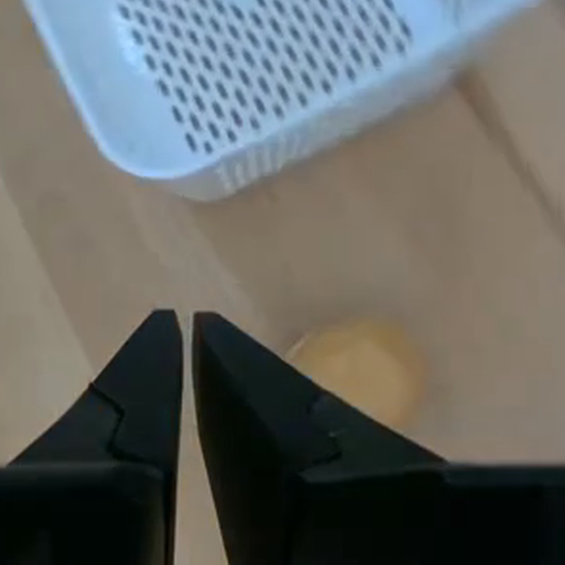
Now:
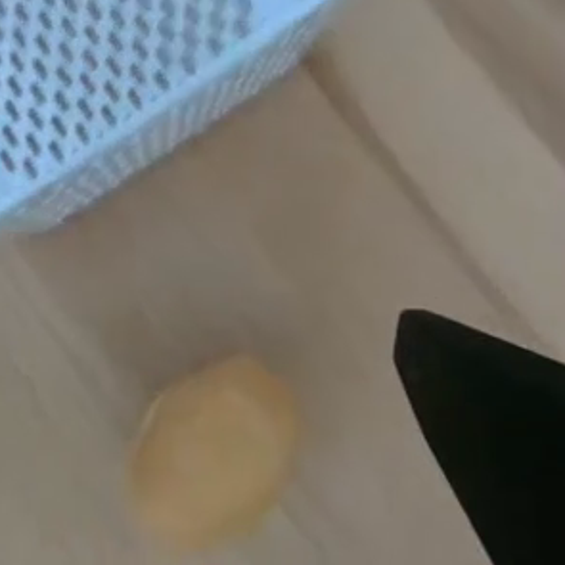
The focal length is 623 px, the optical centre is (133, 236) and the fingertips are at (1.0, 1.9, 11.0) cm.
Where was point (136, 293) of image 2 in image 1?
[286, 259]
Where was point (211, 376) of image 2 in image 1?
[348, 328]
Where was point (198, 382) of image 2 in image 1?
[335, 333]
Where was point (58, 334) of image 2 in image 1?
[217, 284]
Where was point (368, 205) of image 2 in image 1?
[502, 209]
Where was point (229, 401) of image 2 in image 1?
[363, 348]
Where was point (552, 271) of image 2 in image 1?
out of view
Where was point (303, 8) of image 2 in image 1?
[460, 32]
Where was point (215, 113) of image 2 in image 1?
[370, 117]
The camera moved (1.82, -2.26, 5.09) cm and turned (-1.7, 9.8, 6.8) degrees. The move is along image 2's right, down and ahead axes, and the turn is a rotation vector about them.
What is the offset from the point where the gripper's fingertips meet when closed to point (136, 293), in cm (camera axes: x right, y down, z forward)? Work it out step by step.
Same point in image 1: (286, 259)
Lens distortion: small
With the camera's turn undone = (286, 259) rotated by (1.7, -9.8, -6.8) degrees = (177, 229)
Parallax in y = 229 − 293 = -64 px
Pixels from centre = 229 − 236 = -7 px
Depth = (focal length × move down − pixels from centre × move ahead) / parallax = (623 × (-2.26) − (-7) × 5.09) / (-64) = (-1407.98 − (-35.63)) / (-64) = -1372.35 / (-64) = 21.4 cm
Right of the camera = (x − centre x) × depth / focal length = (136 − 133) × 21.4 / 623 = 0.1 cm
Down from the camera = (y − centre y) × depth / focal length = (293 − 236) × 21.4 / 623 = 2.0 cm
Offset = (right, down, depth) − fingertips = (0.1, 2.0, 21.4) − (1.0, 1.9, 11.0) = (-0.9, 0.1, 10.4) cm
If I closed now, would that point be between the fingertips? no
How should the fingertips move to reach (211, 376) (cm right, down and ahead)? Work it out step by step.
Same point in image 1: (348, 328)
Lens distortion: small
With the camera's turn undone = (348, 328) rotated by (1.7, -9.8, -6.8) degrees = (242, 287)
Parallax in y = 287 − 376 = -89 px
Pixels from centre = 287 − 236 = 51 px
Depth = (focal length × move down − pixels from centre × move ahead) / parallax = (623 × (-2.26) − 51 × 5.09) / (-89) = (-1407.98 − 259.59) / (-89) = -1667.57 / (-89) = 18.7 cm
Right of the camera = (x − centre x) × depth / focal length = (211 − 133) × 18.7 / 623 = 2.3 cm
Down from the camera = (y − centre y) × depth / focal length = (376 − 236) × 18.7 / 623 = 4.2 cm
Offset = (right, down, depth) − fingertips = (2.3, 4.2, 18.7) − (1.0, 1.9, 11.0) = (1.3, 2.3, 7.7) cm
If I closed now, would that point be between the fingertips? no
